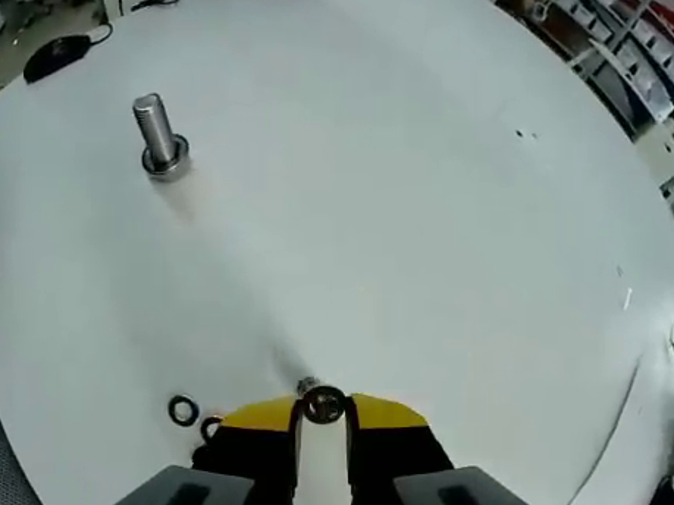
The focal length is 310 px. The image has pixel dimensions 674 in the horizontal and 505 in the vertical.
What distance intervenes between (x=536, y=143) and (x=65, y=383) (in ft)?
1.718

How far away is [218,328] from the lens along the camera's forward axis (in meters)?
0.170

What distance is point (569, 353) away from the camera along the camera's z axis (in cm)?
21.7

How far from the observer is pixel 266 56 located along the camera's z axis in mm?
275

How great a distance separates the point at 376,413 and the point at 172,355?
13.0 cm

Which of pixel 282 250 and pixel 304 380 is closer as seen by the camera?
pixel 304 380

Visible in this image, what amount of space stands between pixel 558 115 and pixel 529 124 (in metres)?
0.134

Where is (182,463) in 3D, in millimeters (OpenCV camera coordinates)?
(-88, 124, 134)

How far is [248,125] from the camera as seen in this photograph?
0.232 metres

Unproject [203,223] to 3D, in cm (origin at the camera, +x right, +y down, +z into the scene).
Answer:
(-8.9, -2.0, 19.3)

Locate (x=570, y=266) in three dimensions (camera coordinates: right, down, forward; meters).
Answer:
(0.242, 0.012, 0.254)

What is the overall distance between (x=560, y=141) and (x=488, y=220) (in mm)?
256

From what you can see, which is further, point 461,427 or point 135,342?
point 461,427

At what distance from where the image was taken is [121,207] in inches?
7.25

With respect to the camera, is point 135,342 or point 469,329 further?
point 469,329

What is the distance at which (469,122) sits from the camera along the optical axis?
11.61 inches

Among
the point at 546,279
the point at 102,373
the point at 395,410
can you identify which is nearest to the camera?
the point at 395,410

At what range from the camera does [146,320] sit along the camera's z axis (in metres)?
0.161

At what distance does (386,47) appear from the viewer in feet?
1.066

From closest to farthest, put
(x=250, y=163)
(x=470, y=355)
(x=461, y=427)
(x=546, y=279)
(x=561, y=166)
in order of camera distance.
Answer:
(x=461, y=427) → (x=470, y=355) → (x=250, y=163) → (x=546, y=279) → (x=561, y=166)

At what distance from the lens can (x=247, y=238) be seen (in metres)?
0.196

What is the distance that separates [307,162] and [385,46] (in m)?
0.232

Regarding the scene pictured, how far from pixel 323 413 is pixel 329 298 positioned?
82mm
